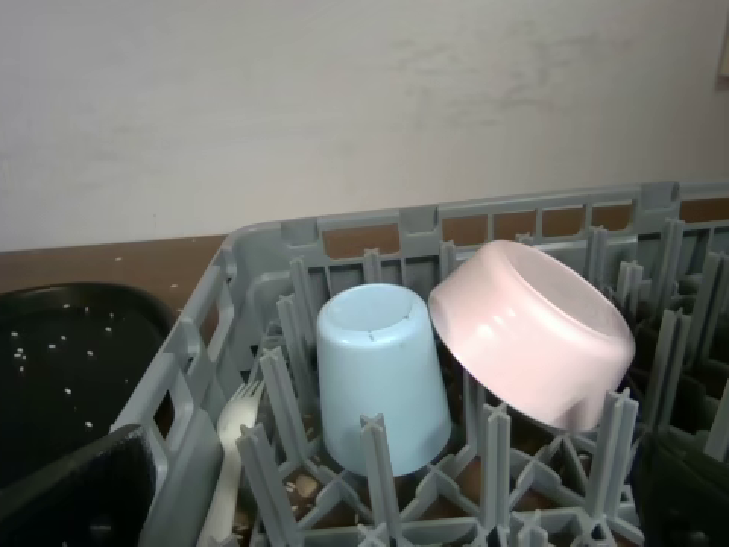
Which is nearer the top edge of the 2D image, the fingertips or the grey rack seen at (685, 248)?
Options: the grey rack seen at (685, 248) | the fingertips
the grey rack seen at (685, 248)
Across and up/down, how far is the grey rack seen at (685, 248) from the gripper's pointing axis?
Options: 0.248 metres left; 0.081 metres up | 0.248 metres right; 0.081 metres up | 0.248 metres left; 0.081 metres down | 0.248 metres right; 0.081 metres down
0.248 metres right; 0.081 metres down
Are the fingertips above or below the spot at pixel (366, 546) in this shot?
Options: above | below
above
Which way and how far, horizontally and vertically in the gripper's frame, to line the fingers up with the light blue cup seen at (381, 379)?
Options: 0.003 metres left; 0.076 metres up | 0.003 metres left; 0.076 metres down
0.003 metres left; 0.076 metres down
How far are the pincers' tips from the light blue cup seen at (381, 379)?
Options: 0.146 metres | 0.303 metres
0.146 metres
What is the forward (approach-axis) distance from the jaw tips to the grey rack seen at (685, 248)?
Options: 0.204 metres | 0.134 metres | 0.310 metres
0.310 metres
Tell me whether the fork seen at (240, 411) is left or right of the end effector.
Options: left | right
left
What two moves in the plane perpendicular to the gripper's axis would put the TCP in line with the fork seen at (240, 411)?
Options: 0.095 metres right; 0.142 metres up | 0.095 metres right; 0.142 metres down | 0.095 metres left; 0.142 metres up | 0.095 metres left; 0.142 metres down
0.095 metres left; 0.142 metres down
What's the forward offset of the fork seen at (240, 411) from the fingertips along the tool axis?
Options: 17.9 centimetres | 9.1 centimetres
17.9 centimetres
